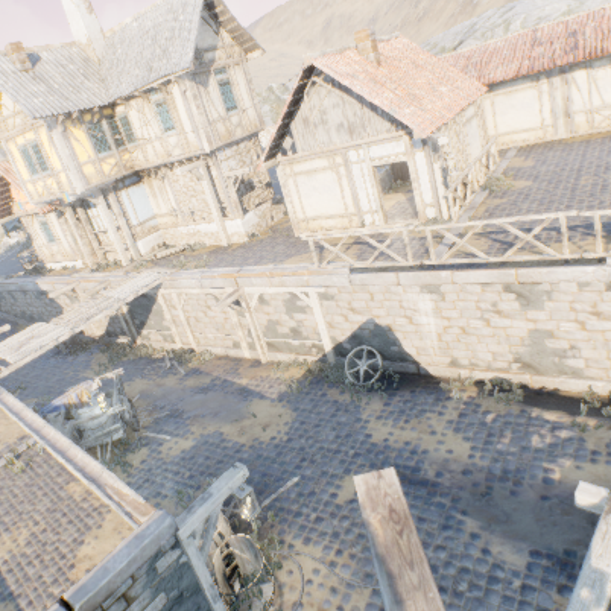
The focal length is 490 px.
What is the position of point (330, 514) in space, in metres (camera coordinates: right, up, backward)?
(0.47, -4.48, -11.02)

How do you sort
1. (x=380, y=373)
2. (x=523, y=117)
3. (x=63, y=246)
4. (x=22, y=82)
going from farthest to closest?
(x=63, y=246) → (x=523, y=117) → (x=22, y=82) → (x=380, y=373)

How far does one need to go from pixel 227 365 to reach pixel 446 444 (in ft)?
28.5

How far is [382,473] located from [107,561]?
5.69m

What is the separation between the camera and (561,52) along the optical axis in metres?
19.8

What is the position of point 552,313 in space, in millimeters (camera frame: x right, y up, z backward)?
(5648, -129, -11991)

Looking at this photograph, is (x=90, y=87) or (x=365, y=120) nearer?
(x=365, y=120)

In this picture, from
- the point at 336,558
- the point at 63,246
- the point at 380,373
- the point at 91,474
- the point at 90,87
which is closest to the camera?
the point at 91,474

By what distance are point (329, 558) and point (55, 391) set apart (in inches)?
581

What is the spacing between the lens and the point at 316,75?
15192 millimetres

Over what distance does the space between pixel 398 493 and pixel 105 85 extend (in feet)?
71.1

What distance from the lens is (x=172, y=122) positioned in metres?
18.5

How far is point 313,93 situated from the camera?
15.6 metres

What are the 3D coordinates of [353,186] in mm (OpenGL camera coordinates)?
(1564, 4148, -16670)

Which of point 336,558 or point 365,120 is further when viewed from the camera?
point 365,120

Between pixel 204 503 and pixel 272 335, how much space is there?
9.39m

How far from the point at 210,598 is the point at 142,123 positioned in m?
17.5

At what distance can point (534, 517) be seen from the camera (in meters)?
9.91

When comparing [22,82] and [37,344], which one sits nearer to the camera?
[37,344]

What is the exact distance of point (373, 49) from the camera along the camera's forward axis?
1600cm

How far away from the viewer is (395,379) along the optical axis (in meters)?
14.6

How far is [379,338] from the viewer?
48.6 ft

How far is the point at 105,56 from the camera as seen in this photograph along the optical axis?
65.9 ft
